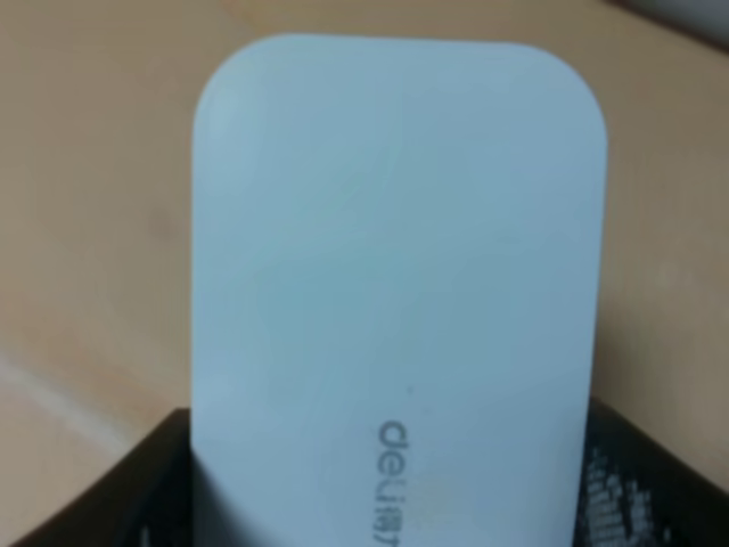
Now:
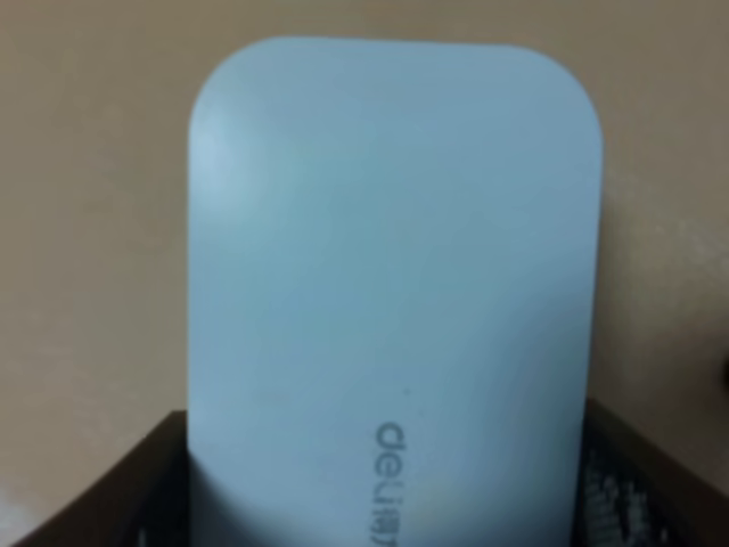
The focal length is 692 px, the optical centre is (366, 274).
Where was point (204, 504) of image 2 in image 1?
moved
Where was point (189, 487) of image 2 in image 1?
on the gripper
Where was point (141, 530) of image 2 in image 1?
on the gripper
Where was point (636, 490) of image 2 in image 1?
on the gripper
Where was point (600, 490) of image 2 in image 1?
on the gripper
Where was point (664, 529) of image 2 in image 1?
on the gripper
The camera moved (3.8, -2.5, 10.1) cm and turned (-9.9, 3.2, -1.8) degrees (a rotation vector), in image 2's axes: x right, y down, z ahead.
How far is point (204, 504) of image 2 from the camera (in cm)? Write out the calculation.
Match in image 1: it moved, so can't triangulate
Depth by eye: about 10.5 cm
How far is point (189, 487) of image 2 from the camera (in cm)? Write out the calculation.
Match in image 1: it moves with the camera, so can't triangulate
Depth by eye: about 10.6 cm
